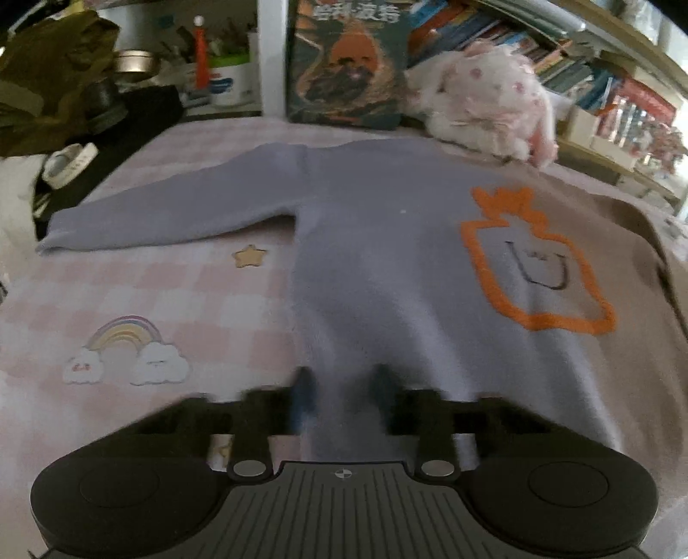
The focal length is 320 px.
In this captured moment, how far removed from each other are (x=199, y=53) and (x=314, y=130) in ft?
0.859

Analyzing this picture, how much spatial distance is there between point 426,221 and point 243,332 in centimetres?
16.4

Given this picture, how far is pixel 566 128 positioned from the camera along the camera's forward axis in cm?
43.9

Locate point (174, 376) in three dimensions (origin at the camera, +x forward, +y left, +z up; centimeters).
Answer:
(16.2, 9.8, -4.6)

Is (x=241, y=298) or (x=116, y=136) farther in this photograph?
(x=116, y=136)

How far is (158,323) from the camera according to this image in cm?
18.5

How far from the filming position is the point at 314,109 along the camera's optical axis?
409 millimetres

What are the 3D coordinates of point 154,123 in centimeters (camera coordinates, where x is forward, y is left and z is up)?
(40.0, 31.3, 28.4)

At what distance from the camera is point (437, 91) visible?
1.227ft

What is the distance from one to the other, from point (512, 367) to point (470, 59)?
399mm

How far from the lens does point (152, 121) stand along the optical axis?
15.55 inches

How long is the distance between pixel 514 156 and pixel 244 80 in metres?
0.465

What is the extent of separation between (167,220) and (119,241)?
5.1 centimetres

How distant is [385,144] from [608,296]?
0.293 m

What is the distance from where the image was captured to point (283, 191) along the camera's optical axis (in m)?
0.269

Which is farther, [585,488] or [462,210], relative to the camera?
[462,210]

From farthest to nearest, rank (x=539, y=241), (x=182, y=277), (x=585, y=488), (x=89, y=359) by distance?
(x=539, y=241)
(x=182, y=277)
(x=89, y=359)
(x=585, y=488)

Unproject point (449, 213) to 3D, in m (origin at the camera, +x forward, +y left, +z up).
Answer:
(0.259, -0.089, 0.071)

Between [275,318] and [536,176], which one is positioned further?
[536,176]

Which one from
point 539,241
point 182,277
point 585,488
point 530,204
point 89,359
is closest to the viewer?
point 585,488

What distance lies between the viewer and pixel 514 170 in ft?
1.131

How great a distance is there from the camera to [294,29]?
1.159 ft

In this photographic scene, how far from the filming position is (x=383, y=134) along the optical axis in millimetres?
401
